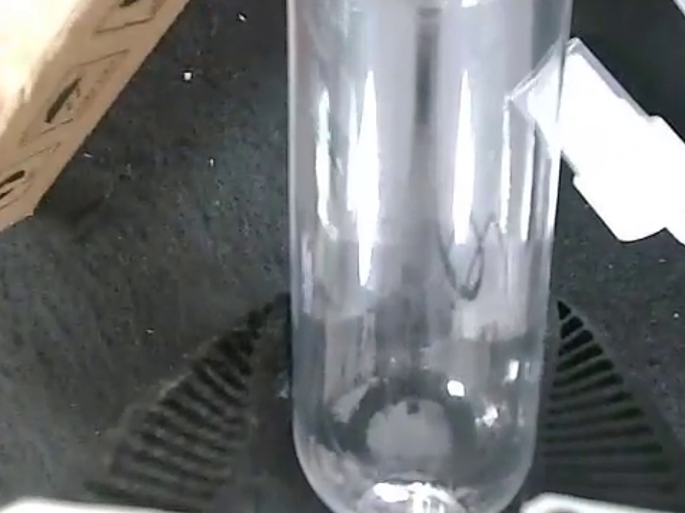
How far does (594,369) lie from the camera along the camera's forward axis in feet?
0.339

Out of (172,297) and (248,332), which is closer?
(248,332)

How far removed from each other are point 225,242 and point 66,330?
6.9cm

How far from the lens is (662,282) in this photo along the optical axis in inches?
6.22

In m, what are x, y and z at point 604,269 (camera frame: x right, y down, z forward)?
(0.065, 0.003, 0.161)

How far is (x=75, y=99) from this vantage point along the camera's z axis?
0.146 meters

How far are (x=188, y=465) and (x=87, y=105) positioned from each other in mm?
101

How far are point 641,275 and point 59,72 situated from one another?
0.452 ft

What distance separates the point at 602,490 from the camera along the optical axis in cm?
8.3

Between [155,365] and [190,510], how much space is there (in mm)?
135

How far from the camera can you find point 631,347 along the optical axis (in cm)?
16.8

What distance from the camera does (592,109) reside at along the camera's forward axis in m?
0.134

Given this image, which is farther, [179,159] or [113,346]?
[113,346]

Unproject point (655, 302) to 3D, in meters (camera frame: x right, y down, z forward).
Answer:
(0.078, 0.011, 0.161)

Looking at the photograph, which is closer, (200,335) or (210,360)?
(210,360)

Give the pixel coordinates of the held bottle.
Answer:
[419,223]

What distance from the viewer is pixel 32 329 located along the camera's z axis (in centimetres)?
22.1

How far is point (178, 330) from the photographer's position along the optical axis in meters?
0.207
